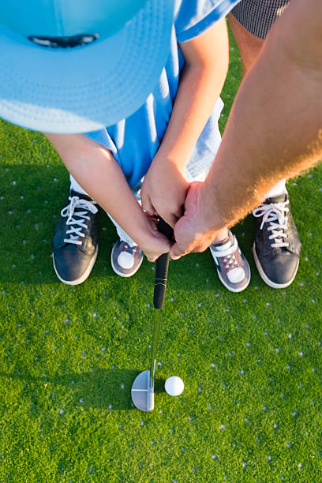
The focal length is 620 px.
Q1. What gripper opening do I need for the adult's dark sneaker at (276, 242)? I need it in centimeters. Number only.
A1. 10

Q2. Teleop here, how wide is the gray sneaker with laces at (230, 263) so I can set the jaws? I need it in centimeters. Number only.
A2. 6

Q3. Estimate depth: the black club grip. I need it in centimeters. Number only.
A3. 107

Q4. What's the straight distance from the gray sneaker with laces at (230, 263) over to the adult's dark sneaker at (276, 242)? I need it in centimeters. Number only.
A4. 11

